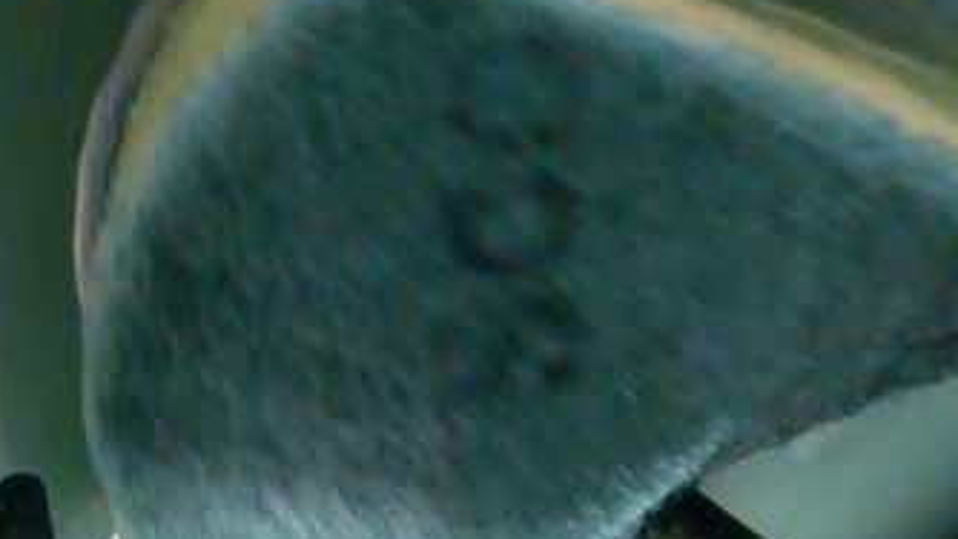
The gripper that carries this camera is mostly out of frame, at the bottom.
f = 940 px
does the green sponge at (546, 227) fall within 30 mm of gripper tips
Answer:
no
